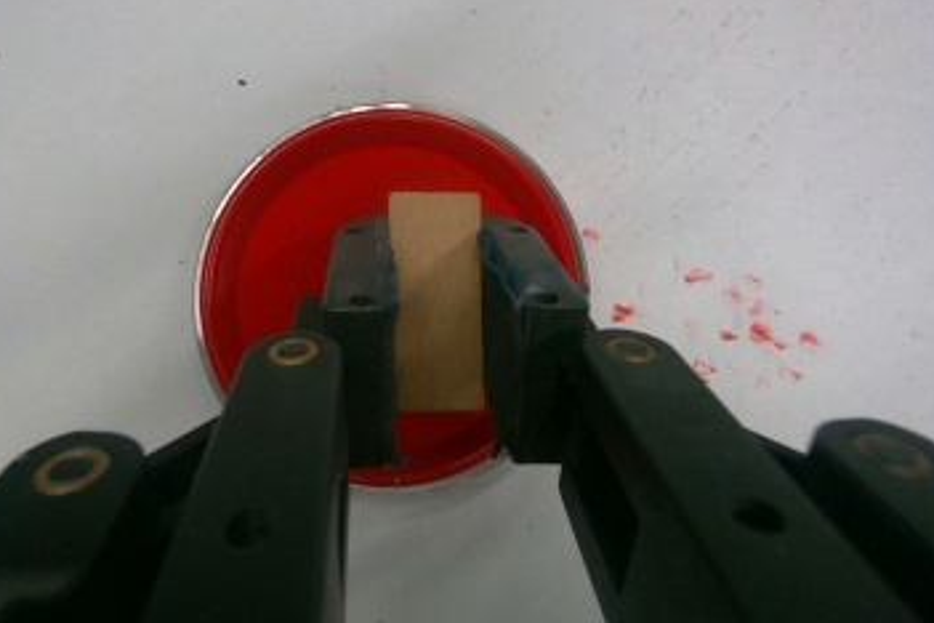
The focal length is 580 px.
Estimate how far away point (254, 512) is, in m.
0.053
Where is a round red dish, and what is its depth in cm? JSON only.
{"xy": [376, 150], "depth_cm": 12.0}
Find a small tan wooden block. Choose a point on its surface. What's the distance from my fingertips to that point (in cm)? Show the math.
Where the fingertips would meet: pixel (427, 278), depth: about 10.8 cm
Small tan wooden block: pixel (435, 216), depth: about 10.1 cm
Ahead = object depth - fingertip depth = 10.1 - 10.8 = -0.7 cm
Right of the fingertips: about 0.1 cm
Down from the fingertips: about -1.0 cm
Total distance = sqrt(ahead^2 + right^2 + down^2) = sqrt((-0.7)^2 + 0.1^2 + (-1.0)^2) = 1.2 cm
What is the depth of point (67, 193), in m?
0.135
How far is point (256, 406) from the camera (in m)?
0.067
